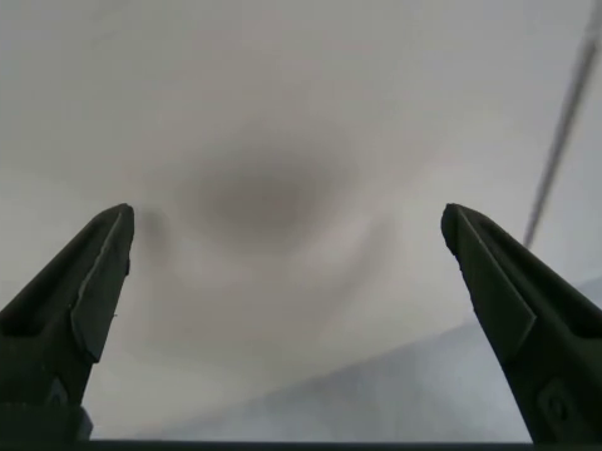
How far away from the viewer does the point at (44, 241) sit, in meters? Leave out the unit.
0.145
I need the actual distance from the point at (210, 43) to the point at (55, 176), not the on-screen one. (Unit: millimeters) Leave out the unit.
65
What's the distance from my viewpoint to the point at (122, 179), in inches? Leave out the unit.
5.3
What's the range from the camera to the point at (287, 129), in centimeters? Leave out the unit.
14.1
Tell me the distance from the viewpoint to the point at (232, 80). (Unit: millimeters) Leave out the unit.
117
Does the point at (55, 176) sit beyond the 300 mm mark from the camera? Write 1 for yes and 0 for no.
0
